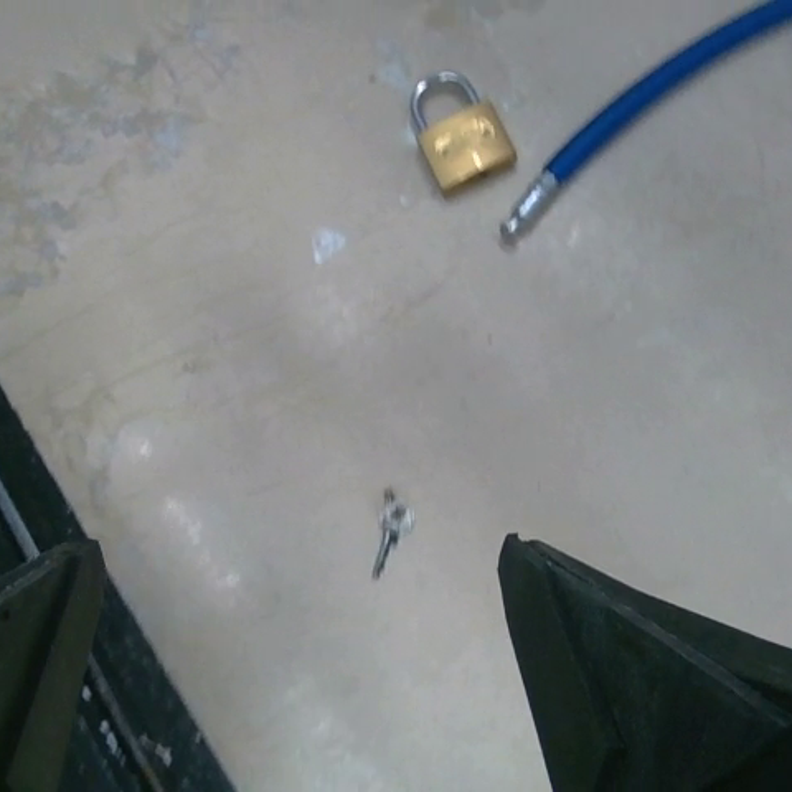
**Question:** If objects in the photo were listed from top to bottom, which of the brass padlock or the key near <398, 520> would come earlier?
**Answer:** the brass padlock

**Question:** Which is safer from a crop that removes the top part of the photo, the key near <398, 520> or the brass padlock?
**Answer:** the key

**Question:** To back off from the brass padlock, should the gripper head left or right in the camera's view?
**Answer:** left

